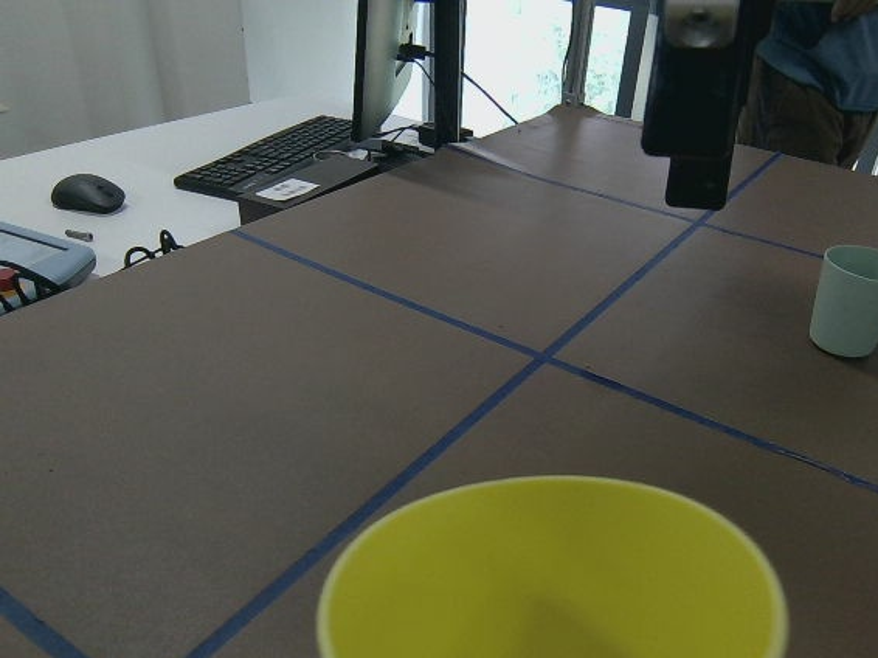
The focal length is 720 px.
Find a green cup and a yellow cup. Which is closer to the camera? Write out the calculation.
Green cup: pixel (863, 287), depth ≈ 61.2 cm
Yellow cup: pixel (543, 609), depth ≈ 13.1 cm
Compare the depths: 13.1 < 61.2
Answer: yellow cup
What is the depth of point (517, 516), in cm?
12.9
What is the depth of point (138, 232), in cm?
99.0
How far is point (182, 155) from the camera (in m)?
1.260
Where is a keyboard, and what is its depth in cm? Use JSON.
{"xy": [281, 154], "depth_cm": 125.2}
